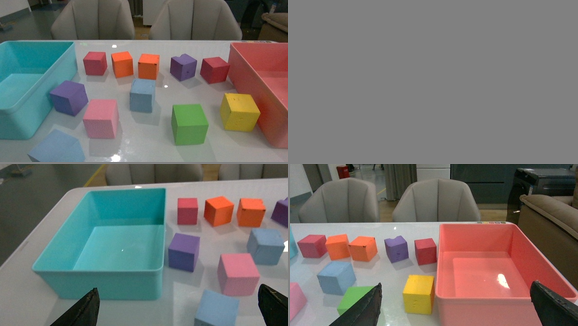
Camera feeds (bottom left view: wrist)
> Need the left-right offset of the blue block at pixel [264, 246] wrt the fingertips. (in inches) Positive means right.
8.8
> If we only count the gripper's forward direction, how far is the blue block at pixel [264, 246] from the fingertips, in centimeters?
27.6
